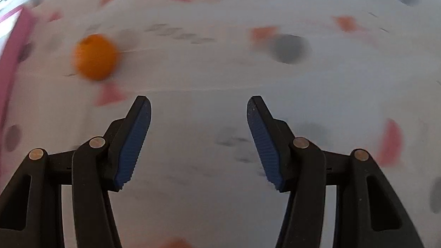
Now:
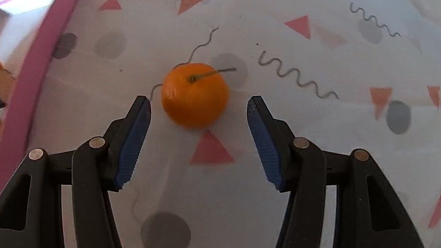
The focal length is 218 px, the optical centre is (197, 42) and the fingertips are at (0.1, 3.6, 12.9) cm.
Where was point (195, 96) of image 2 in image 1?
[90, 54]
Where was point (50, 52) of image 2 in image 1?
[16, 58]
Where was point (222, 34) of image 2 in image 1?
[126, 17]
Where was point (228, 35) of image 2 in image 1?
[129, 17]
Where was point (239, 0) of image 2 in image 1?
out of view
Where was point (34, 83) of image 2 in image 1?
[6, 80]
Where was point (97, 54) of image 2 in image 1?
[47, 51]
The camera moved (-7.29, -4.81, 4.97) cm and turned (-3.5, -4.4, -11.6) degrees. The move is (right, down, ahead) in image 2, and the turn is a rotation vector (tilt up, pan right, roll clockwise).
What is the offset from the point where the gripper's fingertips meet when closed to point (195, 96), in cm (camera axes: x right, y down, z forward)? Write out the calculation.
In image 1: (90, 54)
Lens distortion: too large to triangulate
Depth by eye ≈ 11.8 cm
Right of the camera = (x − centre x) × depth / focal length = (195 − 197) × 11.8 / 218 = -0.1 cm
Down from the camera = (y − centre y) × depth / focal length = (96 − 42) × 11.8 / 218 = 2.9 cm
From the fingertips = (right, down, depth) − fingertips = (-0.1, 2.9, 11.8) − (0.1, 3.6, 12.9) = (-0.2, -0.7, -1.1) cm
Between the fingers? yes
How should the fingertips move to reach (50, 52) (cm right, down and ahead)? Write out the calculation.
In image 1: (16, 58)
Lens distortion: too large to triangulate
Depth by eye ≈ 17.6 cm
Right of the camera ≈ -14.3 cm
Down from the camera ≈ 0.9 cm
From the fingertips = (right, down, depth) − fingertips = (-14.3, 0.9, 17.6) − (0.1, 3.6, 12.9) = (-14.4, -2.7, 4.7) cm
Between the fingers? no
